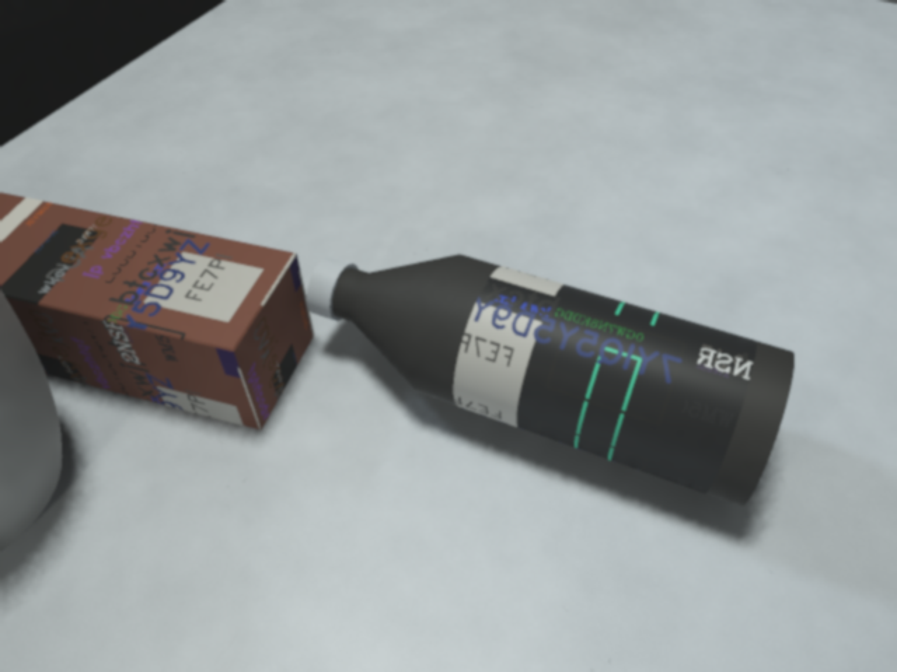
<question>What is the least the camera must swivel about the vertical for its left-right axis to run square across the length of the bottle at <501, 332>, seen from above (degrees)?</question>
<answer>65 deg</answer>
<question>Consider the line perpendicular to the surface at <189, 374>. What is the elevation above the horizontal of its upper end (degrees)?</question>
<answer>0 deg</answer>
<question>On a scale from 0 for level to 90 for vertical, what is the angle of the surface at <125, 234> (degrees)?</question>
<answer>0 deg</answer>
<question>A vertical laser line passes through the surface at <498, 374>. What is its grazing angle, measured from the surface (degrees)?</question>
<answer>28 deg</answer>
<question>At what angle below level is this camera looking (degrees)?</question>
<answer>49 deg</answer>
